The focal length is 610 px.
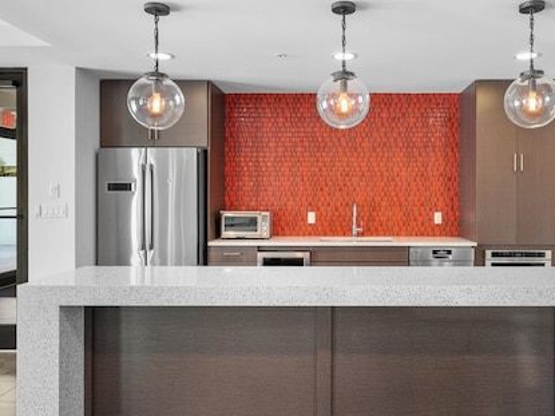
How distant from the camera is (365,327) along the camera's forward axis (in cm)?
321

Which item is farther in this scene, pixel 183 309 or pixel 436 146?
pixel 436 146

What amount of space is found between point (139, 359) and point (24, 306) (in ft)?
2.09

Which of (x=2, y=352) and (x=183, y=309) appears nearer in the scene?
(x=183, y=309)

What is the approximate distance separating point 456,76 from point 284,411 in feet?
11.0

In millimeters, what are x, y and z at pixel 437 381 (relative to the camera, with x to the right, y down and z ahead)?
(855, 927, 3189)

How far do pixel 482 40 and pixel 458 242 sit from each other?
2007mm

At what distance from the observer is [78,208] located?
5.26 meters

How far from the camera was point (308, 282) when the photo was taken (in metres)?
2.97

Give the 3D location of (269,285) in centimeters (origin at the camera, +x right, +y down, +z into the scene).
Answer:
(-4, 37, 291)

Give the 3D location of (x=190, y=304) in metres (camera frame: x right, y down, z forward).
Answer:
(-0.41, 0.45, 2.92)

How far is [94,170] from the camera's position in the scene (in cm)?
558

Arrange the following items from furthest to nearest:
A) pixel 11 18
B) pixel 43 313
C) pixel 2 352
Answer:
pixel 2 352
pixel 11 18
pixel 43 313

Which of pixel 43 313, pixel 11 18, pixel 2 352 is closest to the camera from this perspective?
pixel 43 313

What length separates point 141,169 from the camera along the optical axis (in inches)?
218

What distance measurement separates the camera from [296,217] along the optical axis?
6268mm

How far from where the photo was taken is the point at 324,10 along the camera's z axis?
136 inches

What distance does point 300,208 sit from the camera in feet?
20.5

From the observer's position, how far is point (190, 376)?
3294 millimetres

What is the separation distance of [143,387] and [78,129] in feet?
8.87

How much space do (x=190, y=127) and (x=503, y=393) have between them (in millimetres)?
3627

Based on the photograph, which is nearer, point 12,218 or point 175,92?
point 175,92

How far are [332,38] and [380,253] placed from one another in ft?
7.05
